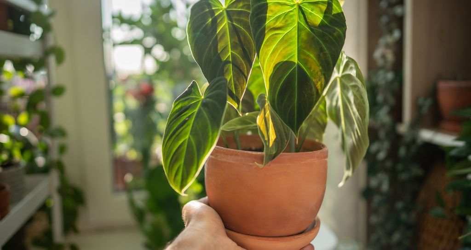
Operator: 20 cm: is the terracotta pot at (266, 188) farther than that from the camera?
Robot: Yes.
Operator: The green leaf at (349, 111) closer than the surface at (287, 17)?
Robot: No.
Operator: Please tell me the depth of the surface at (271, 60) as seen from the camera. Give it in centimetres. Tell me briefly.
Robot: It's 44.9 cm away.
Operator: Looking at this photo, is the surface at (254, 143) farther from the camera than the surface at (186, 114)?
Robot: Yes.
Operator: If you measured straight from the green leaf at (349, 111) to the terracotta pot at (266, 188) with a ruler, what would you get? Give it in centimetres. Tell me briefly.
Robot: Just about 12.7 cm.
